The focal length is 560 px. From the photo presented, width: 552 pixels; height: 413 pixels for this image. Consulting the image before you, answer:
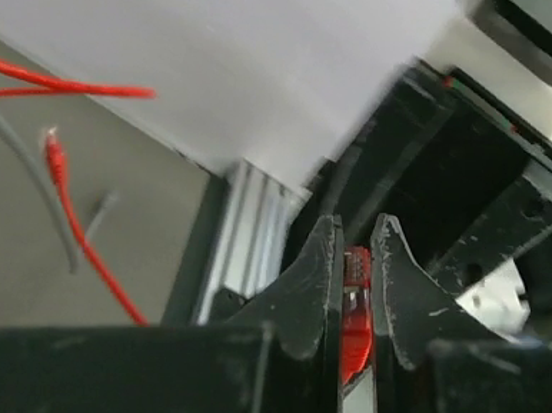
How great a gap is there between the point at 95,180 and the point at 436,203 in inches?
20.40

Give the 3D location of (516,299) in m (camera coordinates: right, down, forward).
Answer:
(0.216, 0.084, 0.484)

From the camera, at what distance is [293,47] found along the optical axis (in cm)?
67.4

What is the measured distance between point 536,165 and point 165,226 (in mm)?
539

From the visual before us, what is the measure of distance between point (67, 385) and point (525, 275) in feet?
1.722

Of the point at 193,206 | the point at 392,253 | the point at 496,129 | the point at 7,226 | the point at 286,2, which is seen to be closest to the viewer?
the point at 392,253

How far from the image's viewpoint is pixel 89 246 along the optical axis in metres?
0.589

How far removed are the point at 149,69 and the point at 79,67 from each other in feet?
0.277

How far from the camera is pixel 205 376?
35 mm

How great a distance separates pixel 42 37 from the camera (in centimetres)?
68.9

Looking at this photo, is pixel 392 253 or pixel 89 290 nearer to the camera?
pixel 392 253

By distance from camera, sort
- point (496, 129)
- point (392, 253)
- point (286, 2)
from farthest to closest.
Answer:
point (286, 2), point (496, 129), point (392, 253)

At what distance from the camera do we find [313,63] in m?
0.687

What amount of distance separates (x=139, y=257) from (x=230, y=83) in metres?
0.246

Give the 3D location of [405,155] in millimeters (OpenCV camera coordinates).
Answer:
(43, -17, 182)

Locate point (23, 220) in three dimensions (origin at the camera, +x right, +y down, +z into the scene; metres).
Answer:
(-0.235, 0.012, 0.563)

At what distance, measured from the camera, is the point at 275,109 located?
741 millimetres

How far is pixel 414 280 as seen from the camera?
3.81 inches

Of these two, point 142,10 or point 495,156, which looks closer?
point 495,156

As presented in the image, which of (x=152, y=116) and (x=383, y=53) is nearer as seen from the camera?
(x=383, y=53)

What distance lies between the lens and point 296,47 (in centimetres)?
67.4

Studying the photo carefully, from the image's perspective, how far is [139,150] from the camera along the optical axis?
0.707 metres

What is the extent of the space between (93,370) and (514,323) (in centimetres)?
51.7
